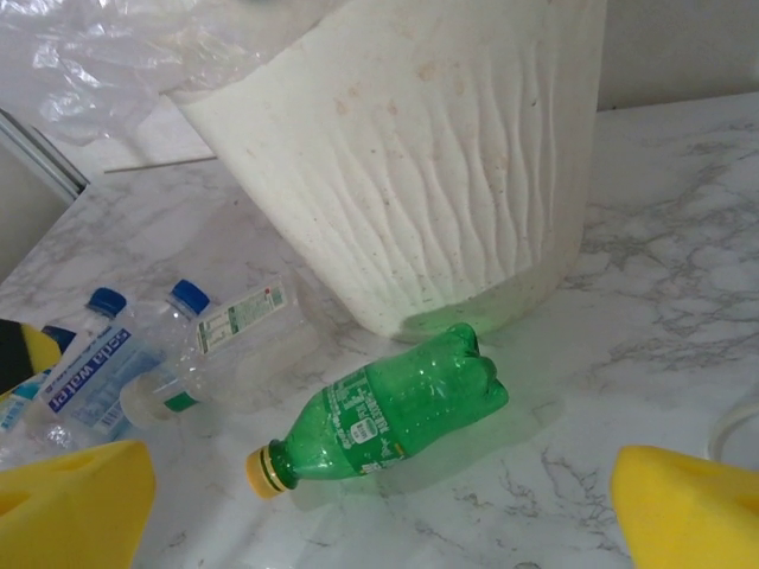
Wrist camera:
Input: To narrow the gap between the green bottle located at (386, 411) and the yellow cap located at (265, 480) by nudging only the yellow cap located at (265, 480), which side of the yellow cap located at (265, 480) do you touch, right or left, in the camera's view?
Output: left
Input: Which of the green bottle located at (386, 411) or the yellow cap located at (265, 480) could be slid left, as the camera sees it, without getting any closer to the other?
Output: the yellow cap
Input: Which direction, right or left, would a camera pan that heads away from the crinkled translucent plastic bag located at (88, 65)?
Output: right
